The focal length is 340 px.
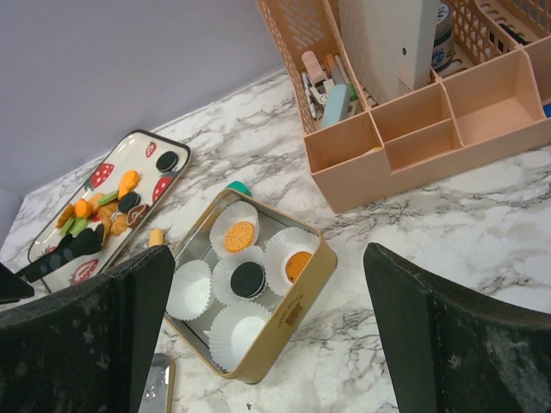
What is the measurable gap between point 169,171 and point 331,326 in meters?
0.431

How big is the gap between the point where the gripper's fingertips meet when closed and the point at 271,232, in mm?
297

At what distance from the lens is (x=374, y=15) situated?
1.364 feet

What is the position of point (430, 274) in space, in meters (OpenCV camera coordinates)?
(0.046, 0.020, 0.102)

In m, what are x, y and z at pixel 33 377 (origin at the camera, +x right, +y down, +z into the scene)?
(-0.049, 0.034, 0.067)

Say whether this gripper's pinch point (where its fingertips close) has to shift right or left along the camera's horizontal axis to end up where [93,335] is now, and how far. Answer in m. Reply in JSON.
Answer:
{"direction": "left", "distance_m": 0.043}

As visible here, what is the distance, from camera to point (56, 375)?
7.3 centimetres

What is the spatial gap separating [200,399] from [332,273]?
212 mm

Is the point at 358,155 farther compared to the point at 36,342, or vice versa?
the point at 358,155

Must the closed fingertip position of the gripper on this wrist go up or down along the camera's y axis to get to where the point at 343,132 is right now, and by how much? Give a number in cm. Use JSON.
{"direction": "up", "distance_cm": 11.1}

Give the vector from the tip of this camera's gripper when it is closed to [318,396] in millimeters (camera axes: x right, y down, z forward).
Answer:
(47, 168, 186)

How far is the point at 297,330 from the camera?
38.0 centimetres

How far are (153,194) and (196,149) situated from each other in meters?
0.119

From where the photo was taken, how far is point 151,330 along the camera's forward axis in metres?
0.124

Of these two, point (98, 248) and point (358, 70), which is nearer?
point (358, 70)

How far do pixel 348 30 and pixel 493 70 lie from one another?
23.9 centimetres

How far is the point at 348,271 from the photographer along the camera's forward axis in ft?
1.283

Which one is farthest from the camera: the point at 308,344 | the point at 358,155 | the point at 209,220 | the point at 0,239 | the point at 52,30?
the point at 0,239

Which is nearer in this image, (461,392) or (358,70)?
(461,392)

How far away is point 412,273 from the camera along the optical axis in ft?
0.334

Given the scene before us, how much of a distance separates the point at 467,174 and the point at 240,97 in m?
0.456

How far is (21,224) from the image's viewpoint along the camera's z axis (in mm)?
803

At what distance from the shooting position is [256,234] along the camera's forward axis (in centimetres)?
45.2

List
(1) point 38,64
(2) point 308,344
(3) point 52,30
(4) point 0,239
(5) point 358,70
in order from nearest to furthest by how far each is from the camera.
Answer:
(2) point 308,344 → (5) point 358,70 → (3) point 52,30 → (1) point 38,64 → (4) point 0,239

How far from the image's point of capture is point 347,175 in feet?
1.255

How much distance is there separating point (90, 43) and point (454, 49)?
614 millimetres

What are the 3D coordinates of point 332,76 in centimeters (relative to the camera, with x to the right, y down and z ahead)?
(9.0, -22.0, 55.6)
